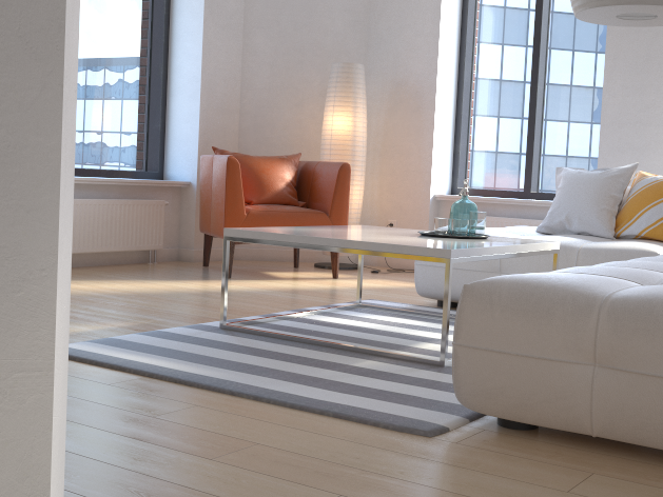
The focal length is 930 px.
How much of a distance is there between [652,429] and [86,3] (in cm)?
541

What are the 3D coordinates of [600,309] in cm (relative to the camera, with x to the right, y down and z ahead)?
(70, 16, 240)

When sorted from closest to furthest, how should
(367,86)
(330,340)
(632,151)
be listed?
(330,340), (632,151), (367,86)

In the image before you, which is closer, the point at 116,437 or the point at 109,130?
the point at 116,437

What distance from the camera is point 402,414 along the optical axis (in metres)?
2.69

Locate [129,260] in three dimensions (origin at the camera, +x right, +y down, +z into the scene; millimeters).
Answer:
(-1432, 86, 6680)

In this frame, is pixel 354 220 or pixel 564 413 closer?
pixel 564 413

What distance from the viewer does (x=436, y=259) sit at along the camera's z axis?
3.42 meters

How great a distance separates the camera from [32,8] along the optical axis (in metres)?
0.90

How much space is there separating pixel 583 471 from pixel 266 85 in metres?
5.50

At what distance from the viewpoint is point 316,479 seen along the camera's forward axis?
2.12m

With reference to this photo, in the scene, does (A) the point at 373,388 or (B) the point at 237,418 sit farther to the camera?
(A) the point at 373,388

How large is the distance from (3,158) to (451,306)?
4.41m

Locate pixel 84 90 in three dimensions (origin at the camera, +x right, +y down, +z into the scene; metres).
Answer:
(-1.74, -1.12, 6.65)

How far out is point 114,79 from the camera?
686 centimetres

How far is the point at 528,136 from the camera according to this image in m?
7.05

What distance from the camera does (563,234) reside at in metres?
5.35

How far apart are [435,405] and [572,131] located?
4.64 meters

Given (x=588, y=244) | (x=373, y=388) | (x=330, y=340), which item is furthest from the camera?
(x=588, y=244)

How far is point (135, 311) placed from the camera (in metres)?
4.49

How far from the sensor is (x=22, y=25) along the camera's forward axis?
892mm

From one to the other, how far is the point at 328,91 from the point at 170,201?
1.44 metres

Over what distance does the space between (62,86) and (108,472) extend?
53.8 inches
